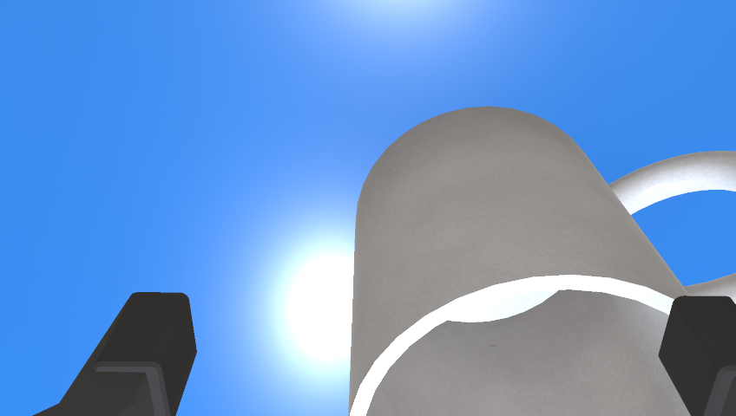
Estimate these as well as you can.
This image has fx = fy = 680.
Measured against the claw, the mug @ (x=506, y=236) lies right.
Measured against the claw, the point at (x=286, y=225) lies left.
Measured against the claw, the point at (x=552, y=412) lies right.
